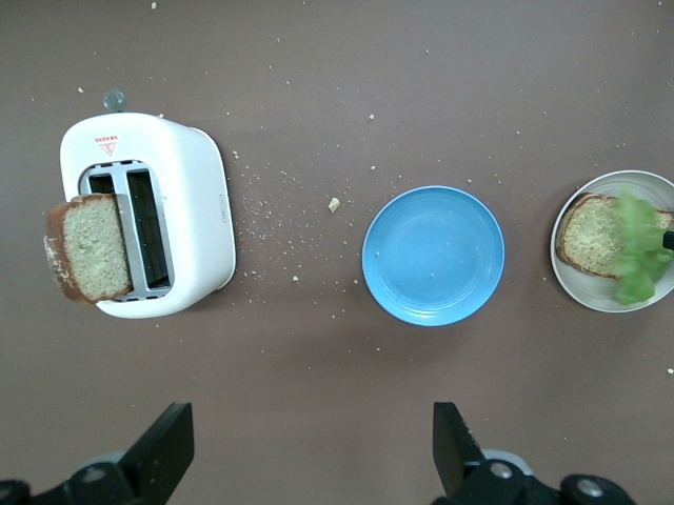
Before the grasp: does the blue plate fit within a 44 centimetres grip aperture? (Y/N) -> Y
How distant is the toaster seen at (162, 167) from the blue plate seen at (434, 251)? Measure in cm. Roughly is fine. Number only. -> 37
